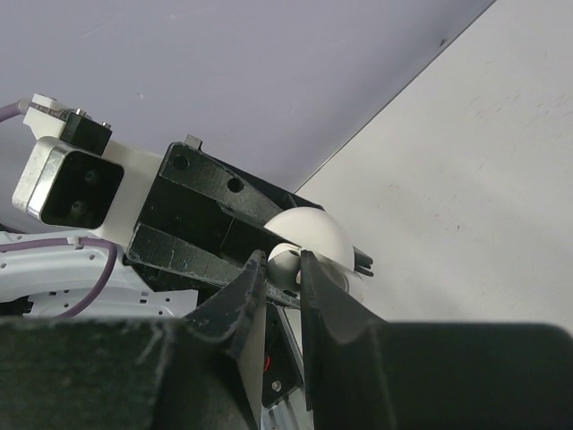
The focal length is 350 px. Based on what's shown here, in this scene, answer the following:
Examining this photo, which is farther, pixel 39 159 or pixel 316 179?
pixel 316 179

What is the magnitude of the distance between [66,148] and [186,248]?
0.251 ft

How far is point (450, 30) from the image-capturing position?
683 mm

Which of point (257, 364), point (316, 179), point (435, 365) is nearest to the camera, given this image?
point (435, 365)

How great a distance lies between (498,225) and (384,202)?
16.4cm

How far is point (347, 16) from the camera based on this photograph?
0.610m

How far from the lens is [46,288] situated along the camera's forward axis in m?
0.364

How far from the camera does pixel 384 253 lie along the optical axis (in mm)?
483

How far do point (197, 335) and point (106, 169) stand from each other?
0.581 ft

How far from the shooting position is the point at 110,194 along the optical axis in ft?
0.651

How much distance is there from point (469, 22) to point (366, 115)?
0.243 metres

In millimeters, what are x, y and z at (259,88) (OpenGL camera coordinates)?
(-53, 237, -638)

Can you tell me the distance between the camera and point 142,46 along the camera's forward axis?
0.540m

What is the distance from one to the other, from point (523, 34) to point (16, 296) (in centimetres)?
74.7

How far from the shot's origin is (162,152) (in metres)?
0.652

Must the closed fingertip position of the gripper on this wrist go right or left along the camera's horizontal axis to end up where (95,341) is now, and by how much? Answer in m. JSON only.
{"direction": "left", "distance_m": 0.017}

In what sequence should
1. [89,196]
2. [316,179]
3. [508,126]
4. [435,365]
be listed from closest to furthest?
1. [435,365]
2. [89,196]
3. [508,126]
4. [316,179]

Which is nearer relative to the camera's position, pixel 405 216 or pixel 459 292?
pixel 459 292

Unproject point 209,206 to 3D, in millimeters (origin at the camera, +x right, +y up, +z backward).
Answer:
(-47, 7, -211)

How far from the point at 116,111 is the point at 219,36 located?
0.702ft

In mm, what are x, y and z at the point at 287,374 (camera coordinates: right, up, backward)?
(0, -219, -483)

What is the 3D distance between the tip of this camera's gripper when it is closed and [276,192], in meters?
0.078

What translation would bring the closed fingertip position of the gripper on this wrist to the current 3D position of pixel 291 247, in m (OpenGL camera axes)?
(0.003, 0.005, -0.002)

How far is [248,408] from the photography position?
0.234 ft

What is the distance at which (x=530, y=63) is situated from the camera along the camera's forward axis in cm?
48.0

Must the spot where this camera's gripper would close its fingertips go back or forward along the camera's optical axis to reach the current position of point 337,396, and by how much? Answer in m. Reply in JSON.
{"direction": "back", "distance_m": 0.090}

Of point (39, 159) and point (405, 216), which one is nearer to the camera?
point (39, 159)
